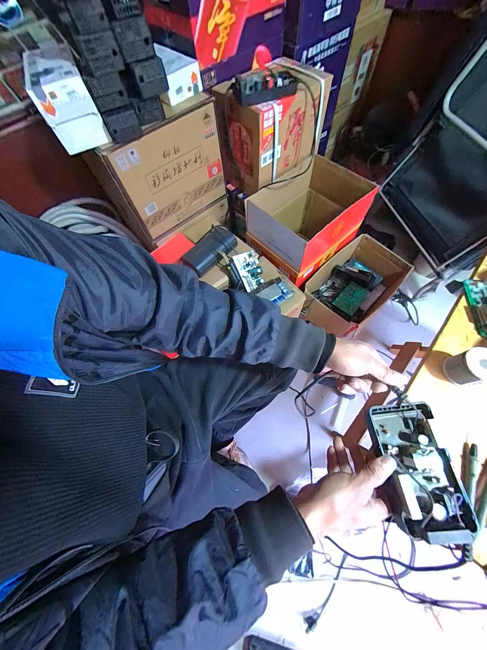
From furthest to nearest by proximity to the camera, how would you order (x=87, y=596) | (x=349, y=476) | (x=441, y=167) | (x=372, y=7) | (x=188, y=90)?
(x=372, y=7) → (x=441, y=167) → (x=188, y=90) → (x=349, y=476) → (x=87, y=596)

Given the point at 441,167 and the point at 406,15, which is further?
the point at 406,15

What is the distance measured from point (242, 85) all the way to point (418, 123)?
0.753 metres

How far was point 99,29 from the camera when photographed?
1.530ft

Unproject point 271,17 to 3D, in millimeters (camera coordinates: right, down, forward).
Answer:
(85, -926, 689)

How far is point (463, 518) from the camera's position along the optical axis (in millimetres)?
295

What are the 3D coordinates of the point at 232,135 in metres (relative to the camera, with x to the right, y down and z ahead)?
(-0.037, -0.636, 0.766)

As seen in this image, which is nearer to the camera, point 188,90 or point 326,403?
point 188,90

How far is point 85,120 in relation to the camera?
54.4 cm

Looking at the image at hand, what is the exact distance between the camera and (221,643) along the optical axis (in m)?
0.231

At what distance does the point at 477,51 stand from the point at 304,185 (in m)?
0.573

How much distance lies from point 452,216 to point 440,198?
0.087m

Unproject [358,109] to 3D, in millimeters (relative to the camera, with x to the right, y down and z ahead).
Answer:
(632, -1181, 1255)

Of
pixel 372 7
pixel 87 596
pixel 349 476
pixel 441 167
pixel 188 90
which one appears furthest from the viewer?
pixel 372 7

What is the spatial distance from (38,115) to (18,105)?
46mm

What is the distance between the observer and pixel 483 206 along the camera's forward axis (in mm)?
727

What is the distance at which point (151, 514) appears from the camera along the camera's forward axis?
35.9cm

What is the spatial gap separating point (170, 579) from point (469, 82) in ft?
4.583

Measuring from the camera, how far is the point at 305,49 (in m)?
0.789

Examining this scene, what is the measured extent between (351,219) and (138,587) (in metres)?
1.009

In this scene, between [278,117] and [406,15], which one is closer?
[278,117]

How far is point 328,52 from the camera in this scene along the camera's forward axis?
85.8cm

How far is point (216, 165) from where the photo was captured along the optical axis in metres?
0.830
